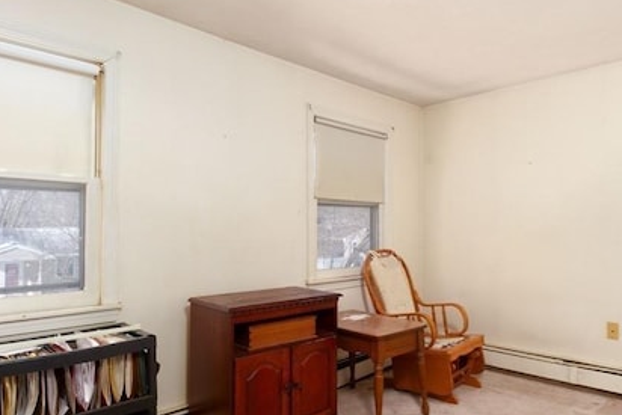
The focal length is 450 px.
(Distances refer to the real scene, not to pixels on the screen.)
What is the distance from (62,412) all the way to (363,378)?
86.6 inches

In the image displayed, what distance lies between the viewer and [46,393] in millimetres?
1824

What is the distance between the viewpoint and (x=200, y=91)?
9.00 feet

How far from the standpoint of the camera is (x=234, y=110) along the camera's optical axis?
114 inches

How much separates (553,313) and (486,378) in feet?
2.37

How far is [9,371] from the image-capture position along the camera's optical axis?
1.72 meters

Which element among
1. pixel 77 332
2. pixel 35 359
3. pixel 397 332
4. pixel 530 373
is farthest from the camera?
pixel 530 373

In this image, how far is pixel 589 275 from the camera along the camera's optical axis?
10.1 ft

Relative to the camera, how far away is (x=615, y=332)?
293 cm

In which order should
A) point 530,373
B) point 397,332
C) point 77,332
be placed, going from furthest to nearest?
point 530,373 → point 397,332 → point 77,332

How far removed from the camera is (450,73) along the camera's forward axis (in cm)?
335

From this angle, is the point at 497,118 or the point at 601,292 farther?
the point at 497,118

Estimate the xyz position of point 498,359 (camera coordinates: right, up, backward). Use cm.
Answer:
(156, -126, -352)

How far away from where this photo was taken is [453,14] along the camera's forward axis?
8.05ft

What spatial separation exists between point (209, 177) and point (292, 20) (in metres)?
1.01

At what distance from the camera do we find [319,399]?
8.25 feet

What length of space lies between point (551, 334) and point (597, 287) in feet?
1.65

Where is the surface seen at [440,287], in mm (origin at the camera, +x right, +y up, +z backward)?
(1194, -738, -3999)

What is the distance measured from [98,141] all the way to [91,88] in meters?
0.26

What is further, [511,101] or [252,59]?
[511,101]

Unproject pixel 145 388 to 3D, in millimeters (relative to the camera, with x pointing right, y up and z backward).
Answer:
(-717, -801, -2028)

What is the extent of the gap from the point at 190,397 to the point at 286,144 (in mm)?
1679

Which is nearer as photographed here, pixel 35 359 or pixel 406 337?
pixel 35 359
